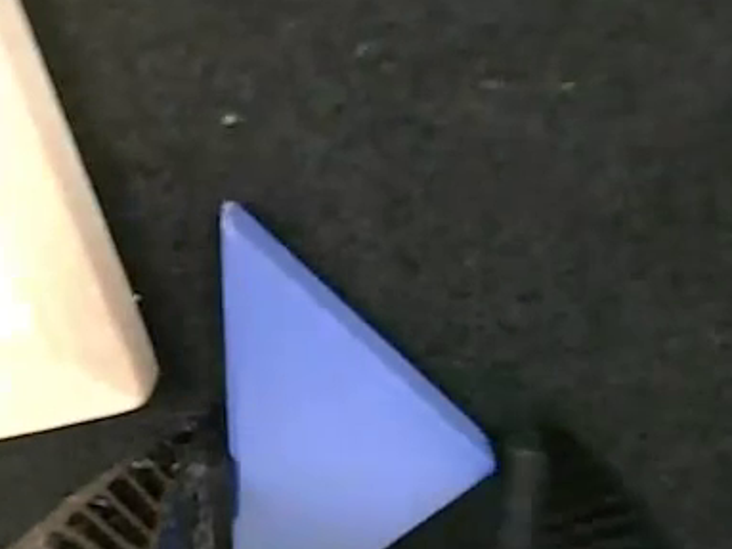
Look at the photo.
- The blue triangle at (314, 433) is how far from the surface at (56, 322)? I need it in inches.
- Approx. 1.6 inches.
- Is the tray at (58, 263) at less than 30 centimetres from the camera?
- Yes.
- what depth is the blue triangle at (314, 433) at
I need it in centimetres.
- Approx. 12.3 centimetres.
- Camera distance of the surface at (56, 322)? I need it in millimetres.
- Approx. 118 millimetres.
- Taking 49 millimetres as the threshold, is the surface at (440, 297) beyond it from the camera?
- Yes.
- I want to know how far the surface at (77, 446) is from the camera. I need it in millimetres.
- Approx. 127 millimetres.
